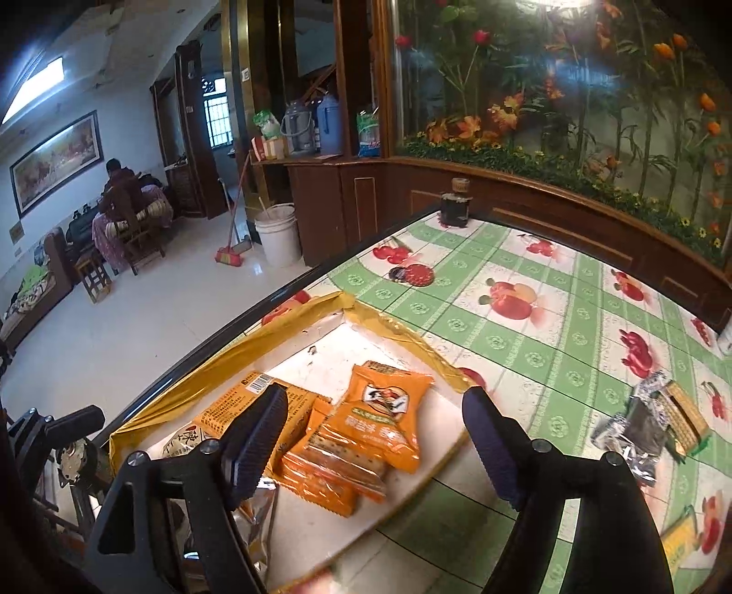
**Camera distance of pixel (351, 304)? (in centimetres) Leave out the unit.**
28.0

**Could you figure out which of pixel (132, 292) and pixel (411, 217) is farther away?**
pixel (132, 292)

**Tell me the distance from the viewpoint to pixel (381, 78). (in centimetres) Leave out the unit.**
98.4

